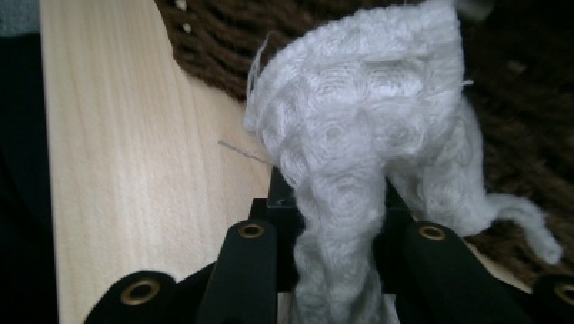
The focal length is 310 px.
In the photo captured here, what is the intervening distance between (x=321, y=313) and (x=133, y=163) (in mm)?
95

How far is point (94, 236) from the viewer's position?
4.48 inches

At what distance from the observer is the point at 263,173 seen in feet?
0.424

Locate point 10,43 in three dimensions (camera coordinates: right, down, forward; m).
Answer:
(-0.201, -0.087, 0.228)

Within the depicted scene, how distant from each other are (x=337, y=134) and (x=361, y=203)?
15 mm

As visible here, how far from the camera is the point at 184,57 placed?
13.6 centimetres

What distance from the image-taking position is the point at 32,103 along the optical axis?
0.209 m

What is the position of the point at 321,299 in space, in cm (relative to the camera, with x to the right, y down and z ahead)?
(0.8, 3.2, 7.2)

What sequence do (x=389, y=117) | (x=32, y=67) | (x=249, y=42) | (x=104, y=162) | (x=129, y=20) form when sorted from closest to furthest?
1. (x=389, y=117)
2. (x=249, y=42)
3. (x=104, y=162)
4. (x=129, y=20)
5. (x=32, y=67)

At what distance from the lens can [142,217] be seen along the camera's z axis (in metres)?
0.118

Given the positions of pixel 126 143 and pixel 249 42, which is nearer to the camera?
pixel 249 42

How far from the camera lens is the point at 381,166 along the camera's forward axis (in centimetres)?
6.6

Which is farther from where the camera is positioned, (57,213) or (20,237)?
(20,237)

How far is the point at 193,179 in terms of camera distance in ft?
0.412

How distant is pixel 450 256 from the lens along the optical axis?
61 millimetres

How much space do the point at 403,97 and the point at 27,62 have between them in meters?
0.267

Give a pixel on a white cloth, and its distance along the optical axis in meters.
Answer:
[361,130], 0.064 meters
